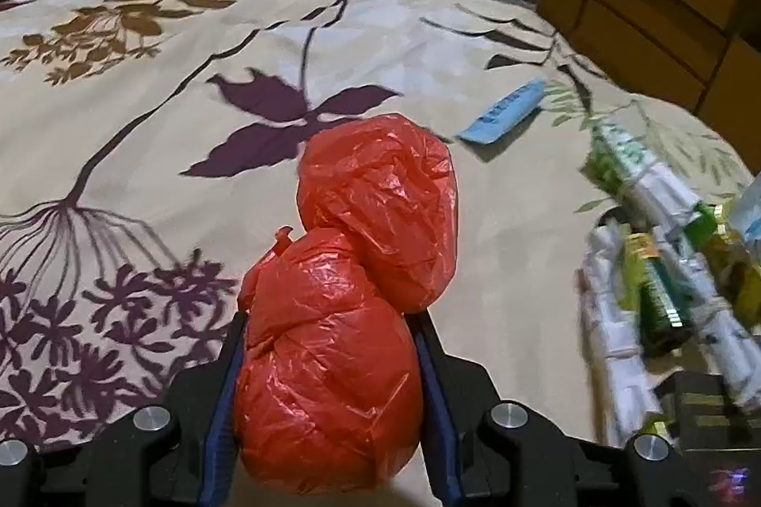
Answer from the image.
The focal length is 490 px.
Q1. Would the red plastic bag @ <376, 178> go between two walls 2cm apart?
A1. No.

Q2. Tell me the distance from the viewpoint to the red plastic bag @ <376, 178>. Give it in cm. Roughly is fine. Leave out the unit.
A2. 11

